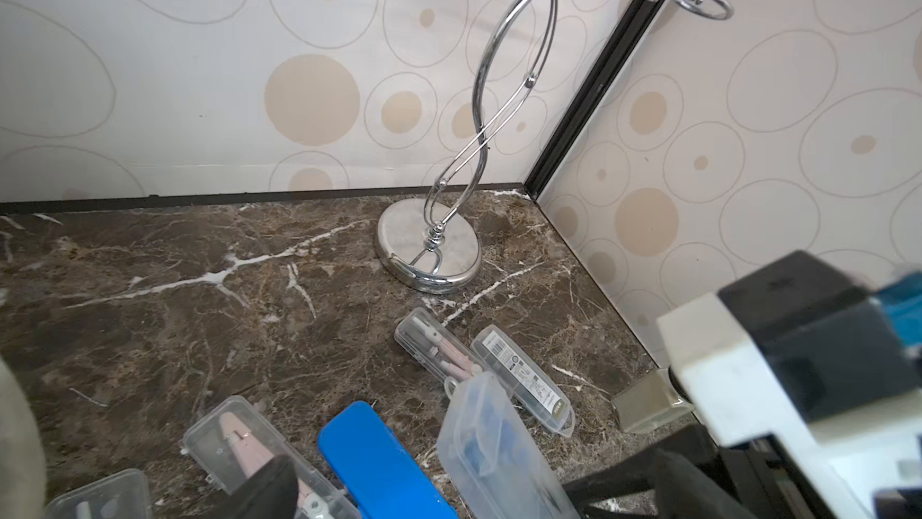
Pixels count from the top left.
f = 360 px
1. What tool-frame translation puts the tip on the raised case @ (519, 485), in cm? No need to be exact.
right by 2 cm, down by 4 cm and forward by 2 cm
